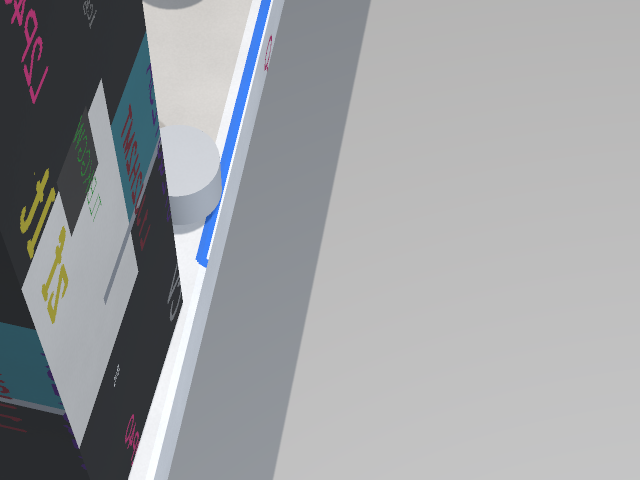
How much further from the lens than the surface at (4, 223) is the cap at (191, 173)? Answer in inches. A rough figure will do. 7 in
How much further from the lens than the surface at (161, 133) is the surface at (351, 217)? Answer in inches. A rough figure will do. 35 in
How much further from the lens than the surface at (137, 368) is the surface at (415, 296)? Answer in inches. A rough figure will do. 36 in
